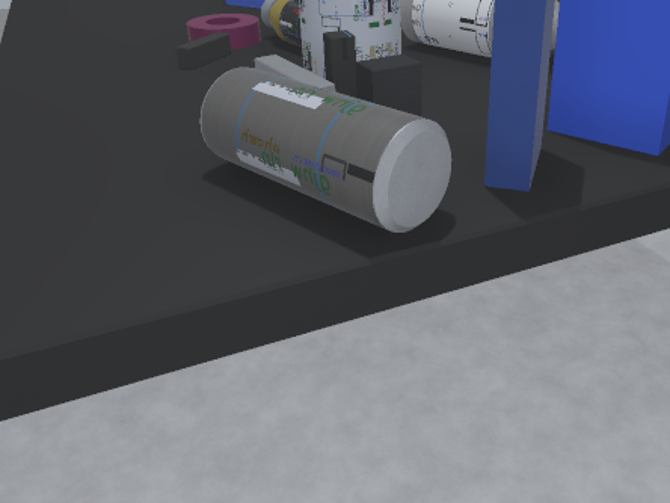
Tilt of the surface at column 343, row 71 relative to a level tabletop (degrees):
90
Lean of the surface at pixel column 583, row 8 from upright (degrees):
0
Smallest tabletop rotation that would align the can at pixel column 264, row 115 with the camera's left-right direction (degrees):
46
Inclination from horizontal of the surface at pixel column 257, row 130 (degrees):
68
